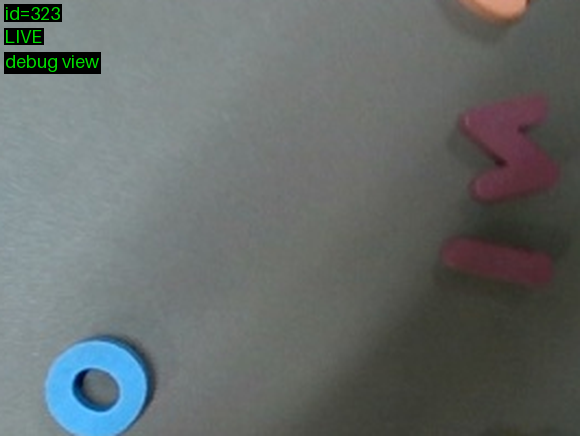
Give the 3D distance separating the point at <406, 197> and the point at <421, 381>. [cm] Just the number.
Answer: 4.9
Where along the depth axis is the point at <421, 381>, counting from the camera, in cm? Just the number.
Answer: 22.3
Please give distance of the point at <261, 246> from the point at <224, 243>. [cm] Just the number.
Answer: 0.9
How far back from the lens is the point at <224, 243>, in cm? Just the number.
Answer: 21.8
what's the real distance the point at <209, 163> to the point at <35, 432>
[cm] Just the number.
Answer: 8.1
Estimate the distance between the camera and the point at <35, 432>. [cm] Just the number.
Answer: 21.3
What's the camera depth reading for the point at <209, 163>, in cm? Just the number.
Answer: 21.8
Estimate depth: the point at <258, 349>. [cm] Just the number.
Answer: 21.9
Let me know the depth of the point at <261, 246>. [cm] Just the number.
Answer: 21.9
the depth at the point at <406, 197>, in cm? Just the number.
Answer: 22.3
